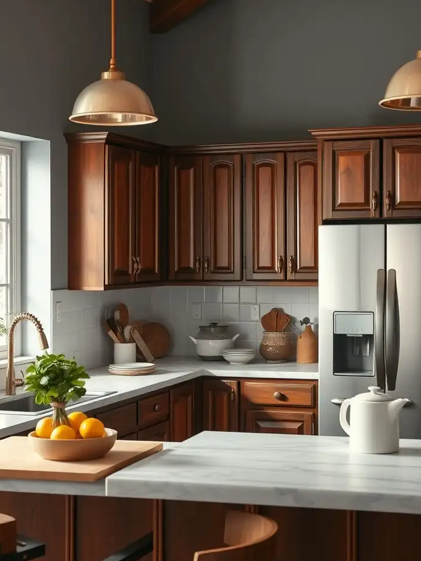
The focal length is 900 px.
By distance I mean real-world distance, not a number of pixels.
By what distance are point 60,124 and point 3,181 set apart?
0.47m

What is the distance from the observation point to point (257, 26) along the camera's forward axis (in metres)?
5.86

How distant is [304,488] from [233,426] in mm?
2945

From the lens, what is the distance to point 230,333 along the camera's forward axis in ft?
19.5

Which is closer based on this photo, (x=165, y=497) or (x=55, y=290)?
(x=165, y=497)

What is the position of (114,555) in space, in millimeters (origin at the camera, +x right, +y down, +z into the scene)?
(-241, 690, 2250)

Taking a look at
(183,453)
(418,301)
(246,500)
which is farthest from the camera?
(418,301)

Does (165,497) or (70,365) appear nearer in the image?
(165,497)

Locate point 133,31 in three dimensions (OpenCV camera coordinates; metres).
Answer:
(-0.50, -1.62, 5.81)

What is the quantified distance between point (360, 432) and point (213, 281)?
9.46 feet

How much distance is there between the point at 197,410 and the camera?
5286 mm

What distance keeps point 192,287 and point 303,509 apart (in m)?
3.56

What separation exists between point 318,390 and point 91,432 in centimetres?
263

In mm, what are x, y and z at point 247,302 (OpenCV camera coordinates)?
(248, 148, 5919)

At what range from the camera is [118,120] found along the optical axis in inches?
136

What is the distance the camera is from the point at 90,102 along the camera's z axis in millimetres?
3132

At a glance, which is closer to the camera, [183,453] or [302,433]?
[183,453]

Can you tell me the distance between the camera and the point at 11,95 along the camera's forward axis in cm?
447

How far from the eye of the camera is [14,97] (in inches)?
177

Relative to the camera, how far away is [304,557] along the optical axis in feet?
8.28

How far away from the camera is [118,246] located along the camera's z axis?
4994mm

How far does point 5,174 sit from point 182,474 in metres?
2.73

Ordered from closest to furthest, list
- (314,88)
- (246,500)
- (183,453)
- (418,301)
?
1. (246,500)
2. (183,453)
3. (418,301)
4. (314,88)
